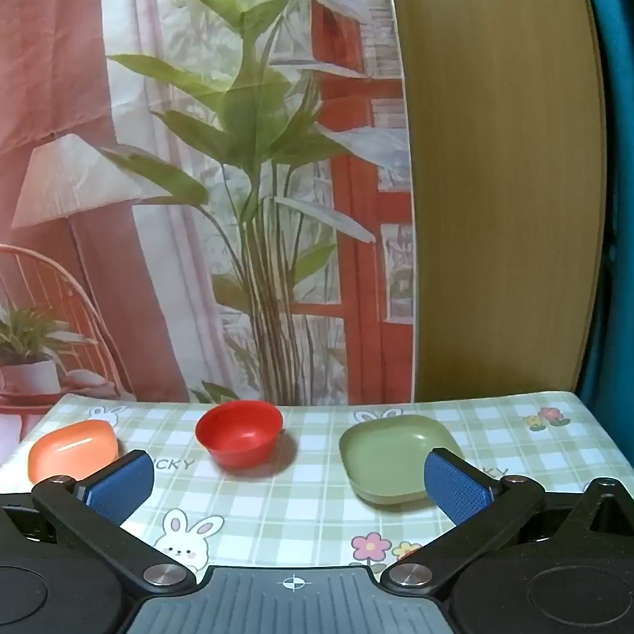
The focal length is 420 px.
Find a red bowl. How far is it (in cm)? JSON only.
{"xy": [238, 431], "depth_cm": 60.6}
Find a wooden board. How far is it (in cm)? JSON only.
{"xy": [498, 43], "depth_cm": 41.8}
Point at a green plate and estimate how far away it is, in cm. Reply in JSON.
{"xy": [384, 454], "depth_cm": 54.3}
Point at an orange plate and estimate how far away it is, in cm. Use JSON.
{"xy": [79, 449], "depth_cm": 59.5}
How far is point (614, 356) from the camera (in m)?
0.523
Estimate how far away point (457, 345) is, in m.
0.633
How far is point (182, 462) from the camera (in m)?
0.574
